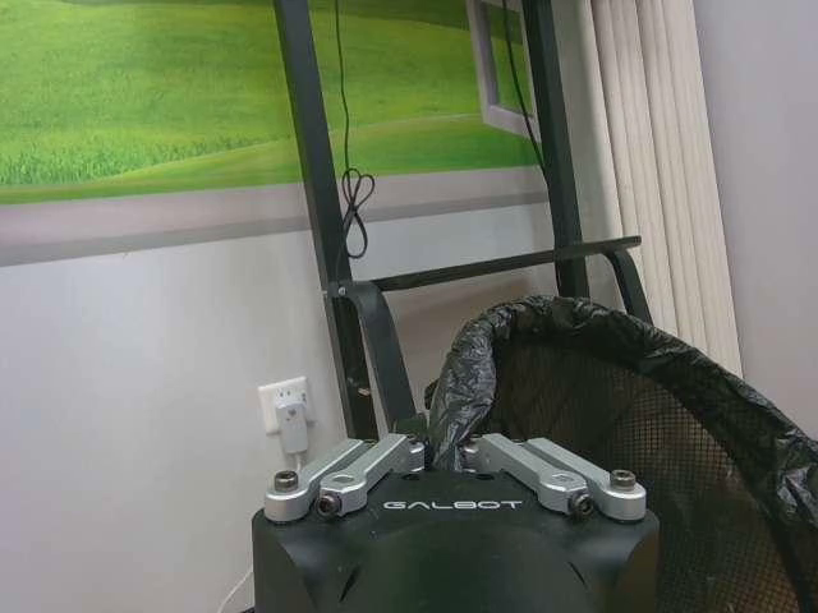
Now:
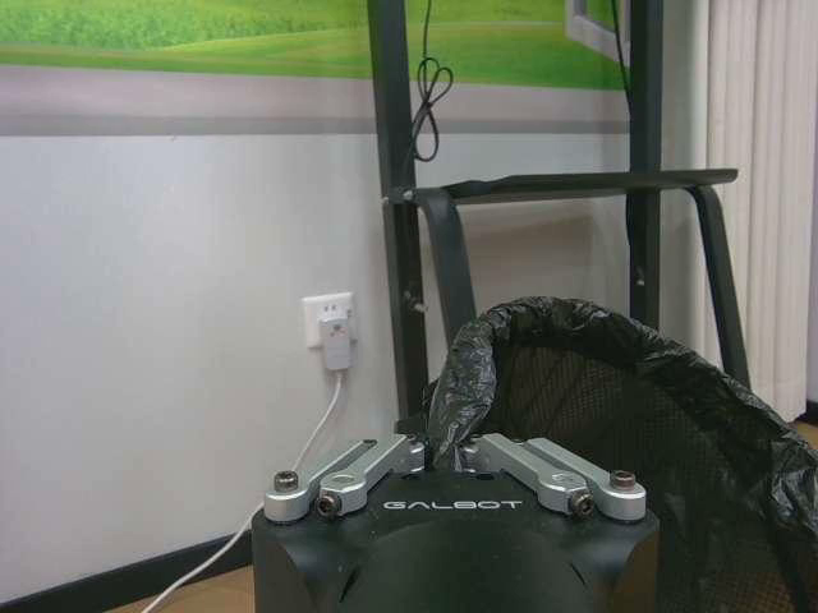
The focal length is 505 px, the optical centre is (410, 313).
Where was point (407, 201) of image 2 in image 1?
[341, 296]
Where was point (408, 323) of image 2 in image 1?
[355, 406]
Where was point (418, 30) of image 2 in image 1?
[342, 136]
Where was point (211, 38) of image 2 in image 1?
[156, 163]
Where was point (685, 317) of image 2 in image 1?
hidden
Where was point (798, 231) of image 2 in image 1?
[715, 275]
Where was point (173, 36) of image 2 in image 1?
[121, 165]
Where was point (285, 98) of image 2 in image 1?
[228, 208]
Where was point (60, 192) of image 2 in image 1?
[19, 315]
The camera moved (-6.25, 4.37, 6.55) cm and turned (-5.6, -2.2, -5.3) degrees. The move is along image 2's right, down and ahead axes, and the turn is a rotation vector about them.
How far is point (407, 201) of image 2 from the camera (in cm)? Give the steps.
Match in image 1: (341, 296)
Lens distortion: small
Without the rotation = (341, 296) rotated by (5.6, 2.2, 5.3) degrees = (364, 241)
Disparity in x = 364 - 407 = -43 px
Pixels from centre = 364 - 410 = -46 px
Depth = (focal length × move right - pixels from centre × move ahead) / disparity = (505 × (-6.25) - (-46) × 6.55) / (-43) = (-3156.25 - (-301.3)) / (-43) = -2854.95 / (-43) = 66.4 cm
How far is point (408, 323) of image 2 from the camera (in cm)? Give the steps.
Match in image 1: (355, 406)
Lens distortion: small
Without the rotation = (355, 406) rotated by (5.6, 2.2, 5.3) degrees = (369, 351)
Disparity in x = 369 - 408 = -39 px
Pixels from centre = 369 - 410 = -41 px
Depth = (focal length × move right - pixels from centre × move ahead) / disparity = (505 × (-6.25) - (-41) × 6.55) / (-39) = (-3156.25 - (-268.55)) / (-39) = -2887.7 / (-39) = 74.0 cm
